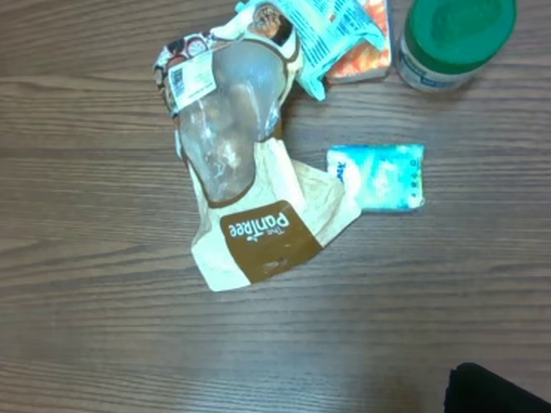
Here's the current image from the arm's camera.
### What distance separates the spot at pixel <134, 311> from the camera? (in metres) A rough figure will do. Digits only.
0.44

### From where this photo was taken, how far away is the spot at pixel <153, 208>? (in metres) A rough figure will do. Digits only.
0.44

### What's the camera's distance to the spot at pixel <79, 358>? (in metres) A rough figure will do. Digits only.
0.44

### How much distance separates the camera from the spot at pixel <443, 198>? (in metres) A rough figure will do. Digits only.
0.41

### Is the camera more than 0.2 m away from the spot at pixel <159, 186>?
Yes

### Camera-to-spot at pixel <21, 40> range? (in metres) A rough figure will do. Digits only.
0.45

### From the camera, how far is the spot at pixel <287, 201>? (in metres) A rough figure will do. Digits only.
0.36

